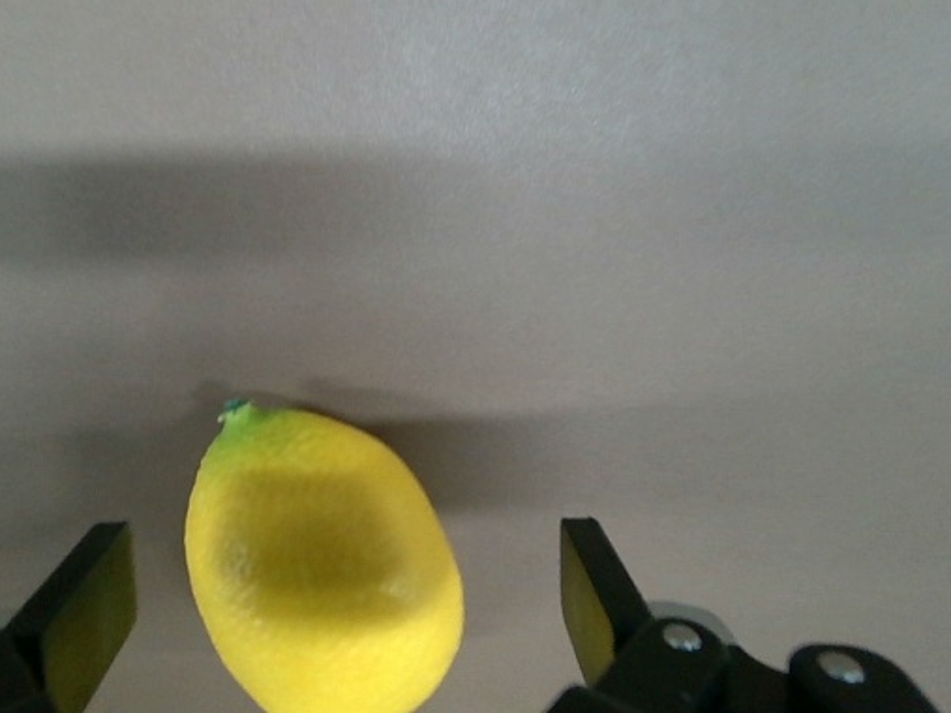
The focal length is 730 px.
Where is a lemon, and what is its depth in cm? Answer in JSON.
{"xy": [327, 586], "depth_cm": 15.1}
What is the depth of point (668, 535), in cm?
21.2
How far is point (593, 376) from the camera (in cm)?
20.2
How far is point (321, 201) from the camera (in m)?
0.189
